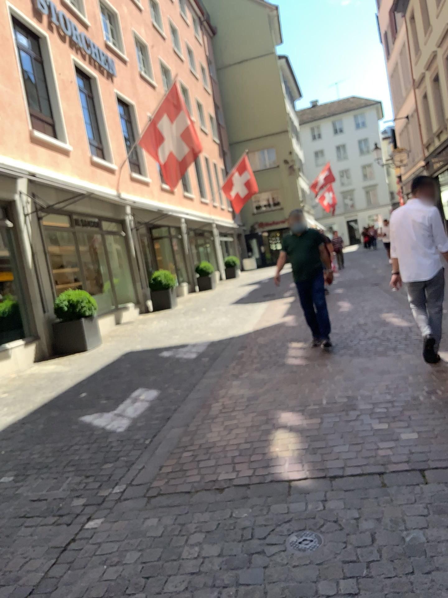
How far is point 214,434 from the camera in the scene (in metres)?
3.76

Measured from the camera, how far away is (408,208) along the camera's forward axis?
454cm

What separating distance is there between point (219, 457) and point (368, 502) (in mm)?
1137

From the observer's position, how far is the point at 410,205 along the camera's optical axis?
4.51 m

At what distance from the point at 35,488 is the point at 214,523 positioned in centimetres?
148

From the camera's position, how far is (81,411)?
4980 millimetres

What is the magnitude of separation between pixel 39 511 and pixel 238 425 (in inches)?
59.5

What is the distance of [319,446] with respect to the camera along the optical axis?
319cm

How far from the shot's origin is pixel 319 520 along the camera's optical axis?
2352 millimetres

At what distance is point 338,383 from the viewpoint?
4.42 m

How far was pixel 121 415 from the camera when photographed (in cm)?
463

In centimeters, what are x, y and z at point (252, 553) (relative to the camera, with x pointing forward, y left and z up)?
(219, -12, -111)

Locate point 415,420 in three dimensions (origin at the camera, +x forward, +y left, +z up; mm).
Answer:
(3336, -1256, -812)

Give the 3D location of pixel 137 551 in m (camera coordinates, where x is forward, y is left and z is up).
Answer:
(2.38, 0.41, -1.20)

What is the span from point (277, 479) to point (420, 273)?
247 centimetres

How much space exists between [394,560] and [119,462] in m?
2.09

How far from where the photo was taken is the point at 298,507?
251cm
